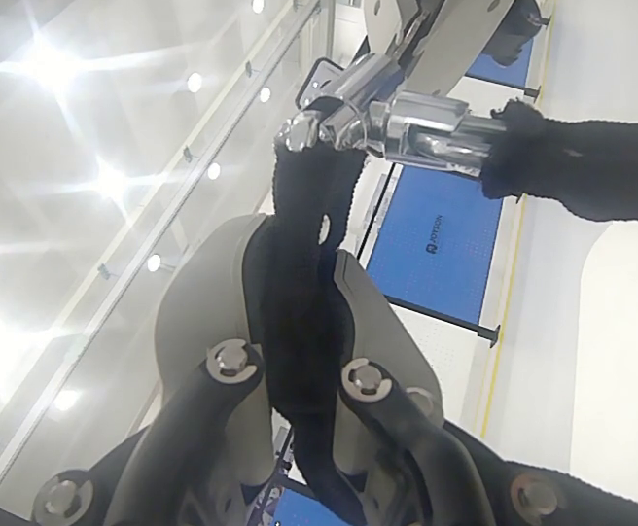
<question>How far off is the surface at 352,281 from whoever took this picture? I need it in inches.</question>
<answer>around 4.7 in</answer>
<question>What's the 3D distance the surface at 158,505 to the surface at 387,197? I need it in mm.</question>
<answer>around 3949 mm</answer>
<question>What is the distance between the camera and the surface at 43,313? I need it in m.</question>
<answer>around 3.830 m</answer>
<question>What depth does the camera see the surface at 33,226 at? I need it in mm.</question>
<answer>around 3755 mm</answer>
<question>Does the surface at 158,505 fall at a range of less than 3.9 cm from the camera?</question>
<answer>nope</answer>
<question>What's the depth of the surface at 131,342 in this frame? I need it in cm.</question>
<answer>around 424.6 cm</answer>
